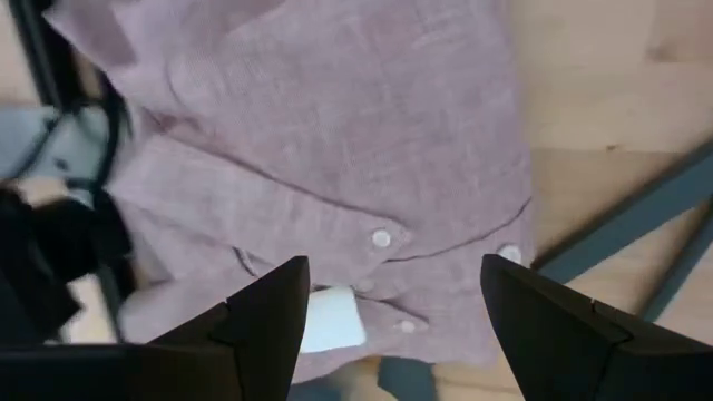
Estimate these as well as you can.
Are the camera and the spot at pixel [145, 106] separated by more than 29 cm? No
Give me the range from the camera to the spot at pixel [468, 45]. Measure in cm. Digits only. 15
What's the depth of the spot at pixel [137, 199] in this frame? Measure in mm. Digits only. 185
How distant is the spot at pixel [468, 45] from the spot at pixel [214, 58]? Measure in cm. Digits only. 11
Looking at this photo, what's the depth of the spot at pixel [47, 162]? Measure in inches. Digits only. 10
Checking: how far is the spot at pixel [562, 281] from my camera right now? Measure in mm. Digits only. 233
